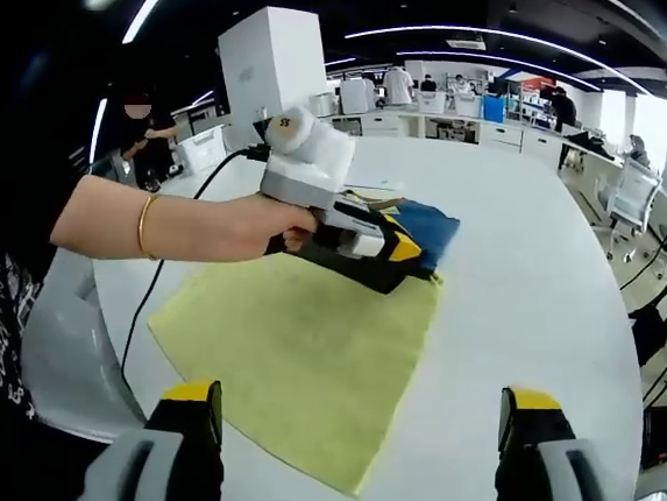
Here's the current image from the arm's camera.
Query: Looking from the camera, how much further away is the garment at [432, 224] than the yellow-green template mat at [302, 346], in centimeters?
Result: 12.6
Query: I need to know: is the large white table at [523, 288] over 10 cm from the camera?
Result: yes
Query: Need depth of point [274, 414] from the camera. Use centimeters.
Result: 17.3
Query: How far would I have to move to get from the large white table at [523, 288] to the yellow-green template mat at [302, 346] in a straight line, in centimeters?
Result: 26.5
